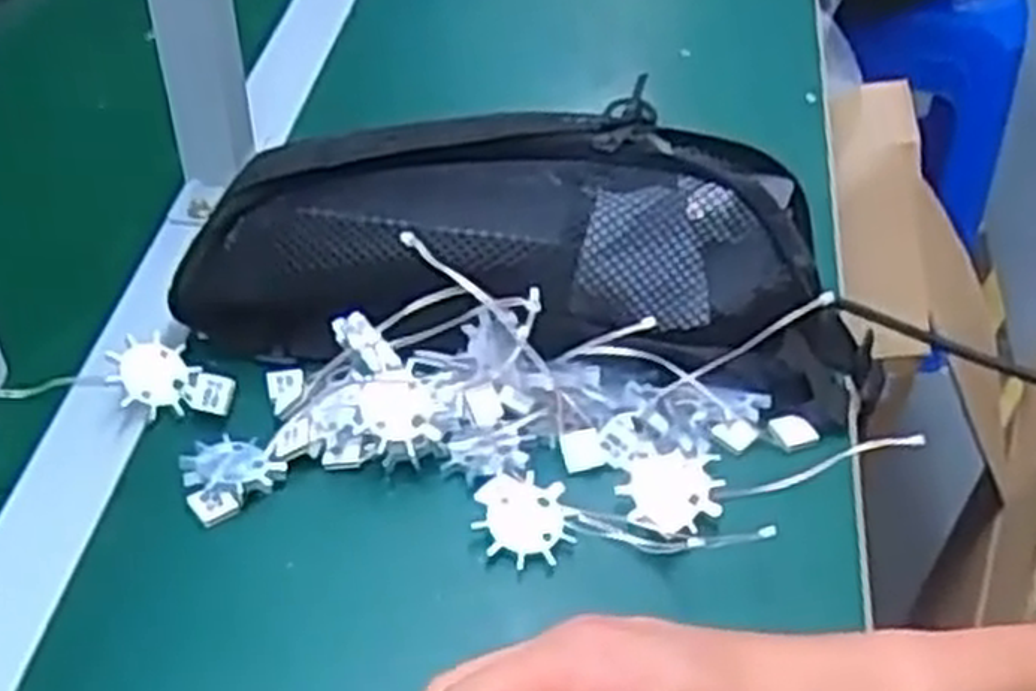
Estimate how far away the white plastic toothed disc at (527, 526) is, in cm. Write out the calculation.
Edge pixels: (472, 524), (567, 524)
True size ≈ 3.8 cm
Apparent size = 567 − 472 = 95 px
Focal length ≈ 1150 px
Distance = focal length × true size / apparent size = 1150 × 3.8 / 95 = 46.0 cm
